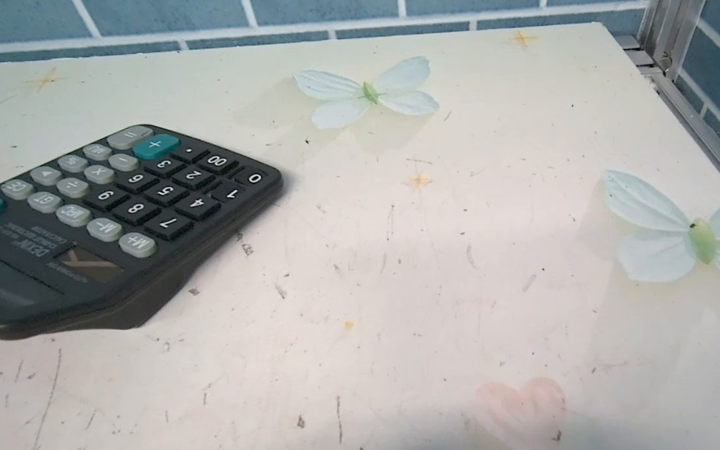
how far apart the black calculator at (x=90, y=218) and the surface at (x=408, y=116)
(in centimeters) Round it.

19 centimeters.

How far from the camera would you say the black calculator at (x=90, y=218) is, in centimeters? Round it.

24 centimeters.

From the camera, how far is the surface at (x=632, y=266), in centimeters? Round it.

20 centimeters.

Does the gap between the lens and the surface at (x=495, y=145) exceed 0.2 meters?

Yes.

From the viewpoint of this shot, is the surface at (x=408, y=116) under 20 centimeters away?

No.

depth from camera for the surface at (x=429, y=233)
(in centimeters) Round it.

24 centimeters.

